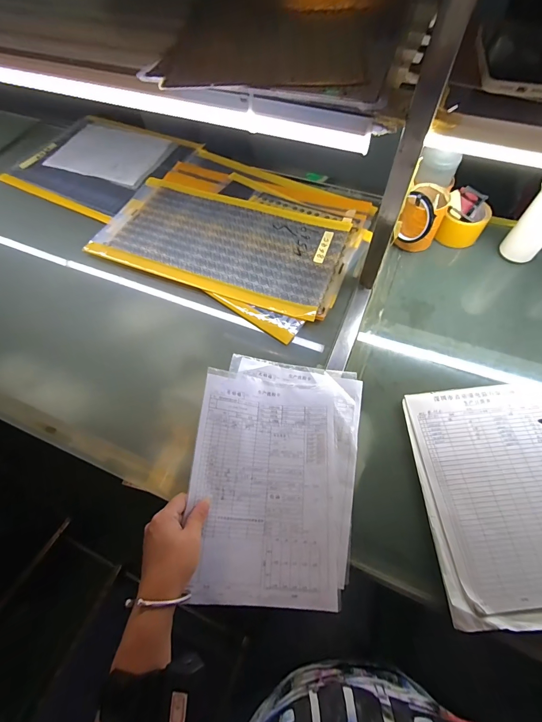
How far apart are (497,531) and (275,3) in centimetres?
209.1

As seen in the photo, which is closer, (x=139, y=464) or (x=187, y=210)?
(x=139, y=464)

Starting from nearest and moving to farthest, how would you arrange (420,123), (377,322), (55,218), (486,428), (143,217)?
(420,123)
(486,428)
(377,322)
(143,217)
(55,218)

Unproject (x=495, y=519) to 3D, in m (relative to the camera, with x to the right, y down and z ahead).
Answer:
(0.306, 0.216, 0.439)

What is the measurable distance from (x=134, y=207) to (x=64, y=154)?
0.361 metres

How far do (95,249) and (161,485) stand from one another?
1.753 ft

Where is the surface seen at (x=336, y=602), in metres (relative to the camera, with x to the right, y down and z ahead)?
(0.082, 0.303, 0.404)

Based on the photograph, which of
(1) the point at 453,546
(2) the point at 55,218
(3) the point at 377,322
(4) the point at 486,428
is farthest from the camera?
(2) the point at 55,218

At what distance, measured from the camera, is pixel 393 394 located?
53.2 cm

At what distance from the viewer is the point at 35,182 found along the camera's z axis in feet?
2.811

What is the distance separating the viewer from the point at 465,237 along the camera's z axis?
2.258 feet

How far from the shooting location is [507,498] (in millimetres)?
450

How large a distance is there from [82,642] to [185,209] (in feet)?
3.504

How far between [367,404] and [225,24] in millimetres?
1645

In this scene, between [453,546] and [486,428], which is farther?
[486,428]

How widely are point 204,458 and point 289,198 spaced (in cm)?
63.3

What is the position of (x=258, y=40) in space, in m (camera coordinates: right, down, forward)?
(-0.055, -1.407, 1.412)

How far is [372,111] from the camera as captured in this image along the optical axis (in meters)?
0.391

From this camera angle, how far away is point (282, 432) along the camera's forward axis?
0.506m

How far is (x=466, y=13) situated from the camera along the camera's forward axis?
305 millimetres

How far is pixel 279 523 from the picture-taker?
0.446 metres

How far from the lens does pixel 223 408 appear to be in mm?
496

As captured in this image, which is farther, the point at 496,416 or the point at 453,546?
the point at 496,416
